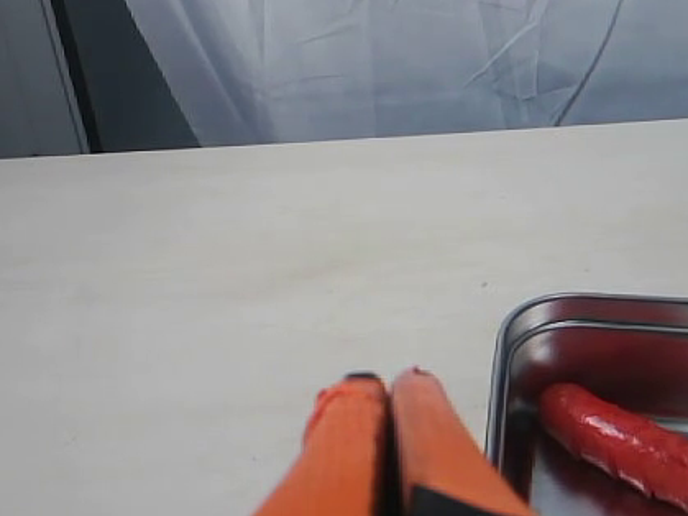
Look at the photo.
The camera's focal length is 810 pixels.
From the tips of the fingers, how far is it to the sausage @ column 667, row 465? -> 25.7 cm
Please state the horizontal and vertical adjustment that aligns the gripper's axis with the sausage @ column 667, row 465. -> 11.8 cm right, 14.2 cm down
